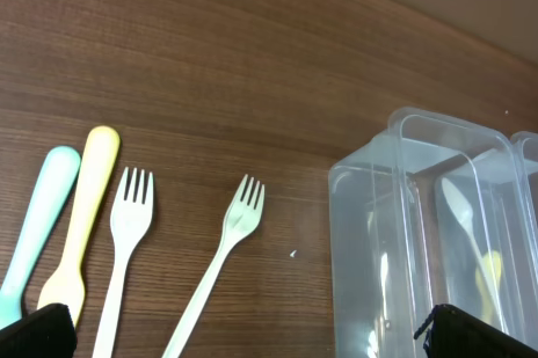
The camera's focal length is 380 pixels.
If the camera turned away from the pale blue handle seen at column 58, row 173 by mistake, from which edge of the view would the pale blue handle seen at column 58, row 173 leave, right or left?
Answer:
Left
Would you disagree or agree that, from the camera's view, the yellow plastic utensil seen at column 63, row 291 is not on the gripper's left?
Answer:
Disagree
